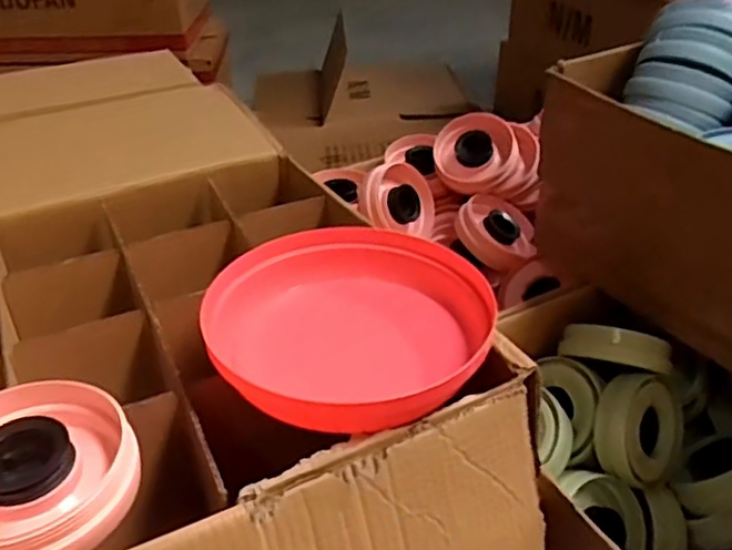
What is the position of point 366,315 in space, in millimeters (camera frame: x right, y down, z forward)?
(0, 35, 600)

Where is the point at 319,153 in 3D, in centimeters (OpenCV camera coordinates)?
(-14.1, -37.2, 211.8)

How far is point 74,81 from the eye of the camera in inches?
43.83

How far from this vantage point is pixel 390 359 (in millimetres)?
570

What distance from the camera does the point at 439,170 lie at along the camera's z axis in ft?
3.83

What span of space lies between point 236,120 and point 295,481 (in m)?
0.66

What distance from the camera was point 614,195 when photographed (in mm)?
825

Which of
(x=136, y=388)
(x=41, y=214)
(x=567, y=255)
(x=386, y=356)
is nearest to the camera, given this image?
(x=386, y=356)

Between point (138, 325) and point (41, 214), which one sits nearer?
point (138, 325)

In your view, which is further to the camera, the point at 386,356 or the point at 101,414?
the point at 386,356

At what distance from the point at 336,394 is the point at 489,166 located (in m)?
0.69

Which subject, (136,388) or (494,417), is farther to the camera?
(136,388)

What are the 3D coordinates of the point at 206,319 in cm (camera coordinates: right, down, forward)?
(-12.4, 3.5, 53.7)

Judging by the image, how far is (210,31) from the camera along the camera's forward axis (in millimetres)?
2004

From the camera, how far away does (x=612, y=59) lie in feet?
3.01

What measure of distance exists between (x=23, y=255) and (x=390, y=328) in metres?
0.46

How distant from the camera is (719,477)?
0.82 m

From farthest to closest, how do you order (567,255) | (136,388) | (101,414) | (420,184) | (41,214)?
(420,184), (567,255), (41,214), (136,388), (101,414)

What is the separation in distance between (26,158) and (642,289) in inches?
33.06

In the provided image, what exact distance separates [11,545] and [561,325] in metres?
0.66

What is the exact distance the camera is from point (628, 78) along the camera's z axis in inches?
35.32

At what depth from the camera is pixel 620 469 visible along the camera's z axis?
0.79 meters

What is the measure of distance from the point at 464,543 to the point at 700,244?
0.42 m
